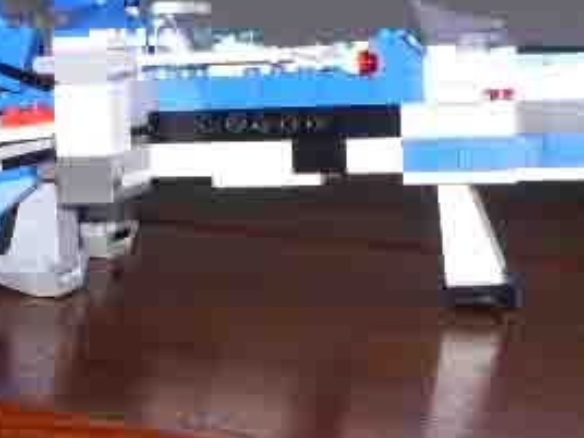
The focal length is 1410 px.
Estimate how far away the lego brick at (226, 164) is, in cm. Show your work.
Edges: (152, 175), (326, 176)
Real span ≈ 5.1 cm
Span in the image = √((326 - 152)² + (176 - 175)²) = 174 px
Depth = focal length × real span / span in the image = 1410 × 5.1 / 174 = 41.3 cm
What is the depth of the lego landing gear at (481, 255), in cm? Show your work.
Edges: (470, 185), (480, 310)
Real span ≈ 3.5 cm
Span in the image = √((480 - 470)² + (310 - 185)²) = 125 px
Depth = focal length × real span / span in the image = 1410 × 3.5 / 125 = 39.5 cm
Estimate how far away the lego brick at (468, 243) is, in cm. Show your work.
Edges: (468, 185), (474, 288)
Real span ≈ 3.0 cm
Span in the image = √((474 - 468)² + (288 - 185)²) = 103 px
Depth = focal length × real span / span in the image = 1410 × 3.0 / 103 = 41.1 cm
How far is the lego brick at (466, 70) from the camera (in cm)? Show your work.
Edges: (424, 77), (519, 79)
Real span ≈ 2.7 cm
Span in the image = √((519 - 424)² + (79 - 77)²) = 95 px
Depth = focal length × real span / span in the image = 1410 × 2.7 / 95 = 40.1 cm
